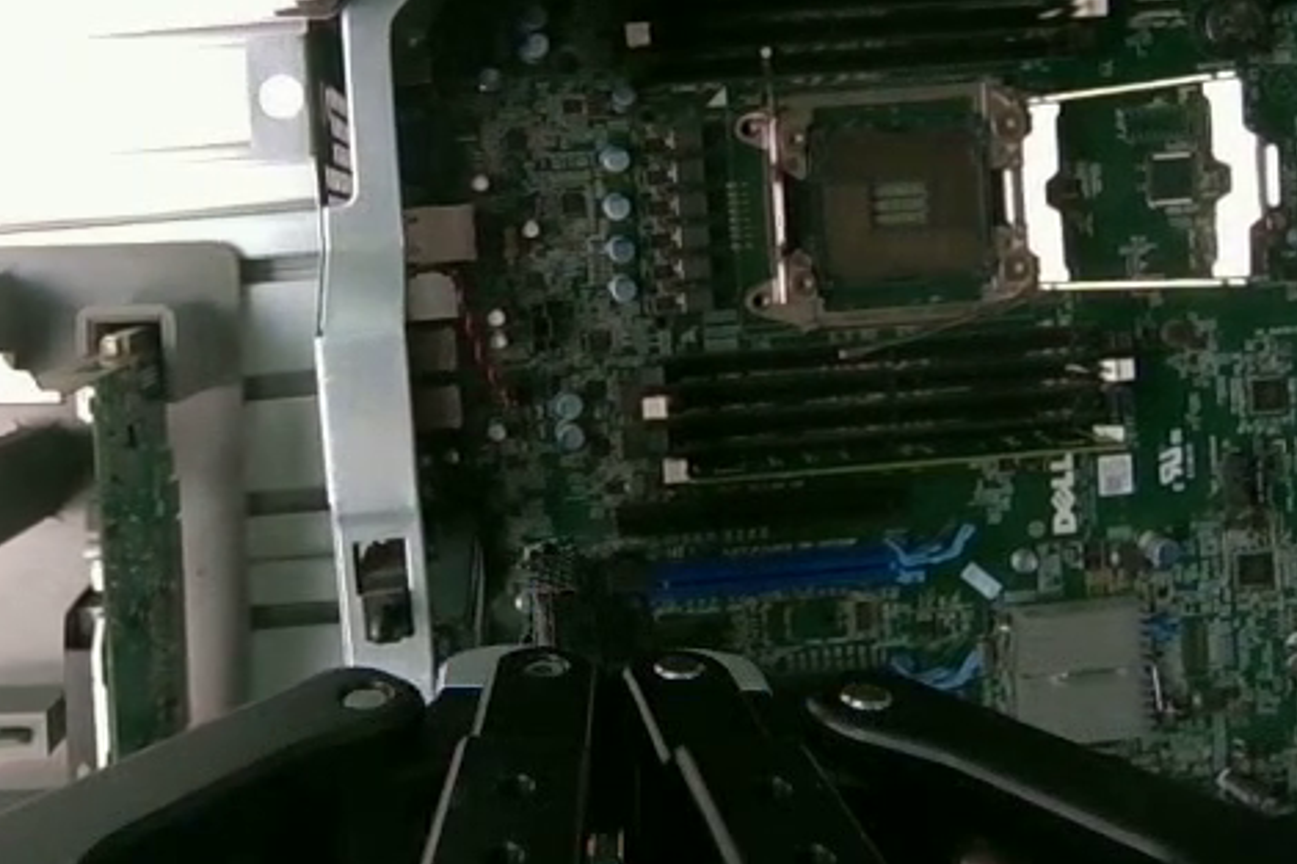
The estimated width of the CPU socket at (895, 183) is 0.082m.
